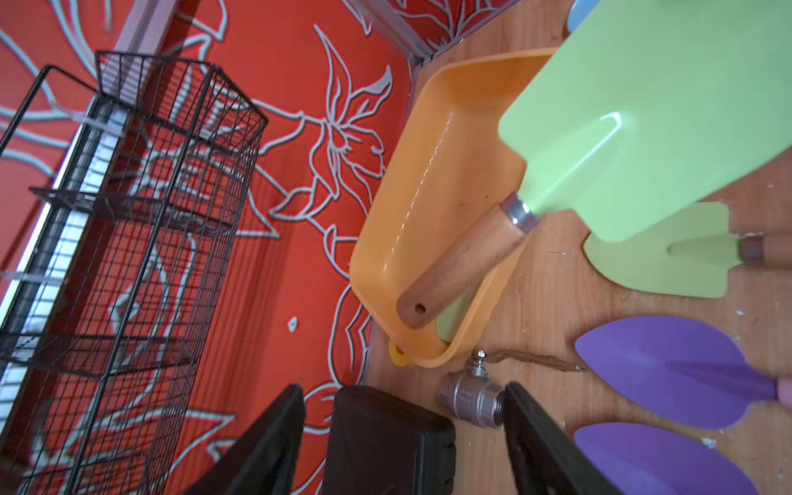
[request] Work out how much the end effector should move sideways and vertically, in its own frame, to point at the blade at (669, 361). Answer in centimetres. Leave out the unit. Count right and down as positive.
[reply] [21.0, 9.0]
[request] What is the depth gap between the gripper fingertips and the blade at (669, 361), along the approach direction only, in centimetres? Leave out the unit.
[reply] 9.1
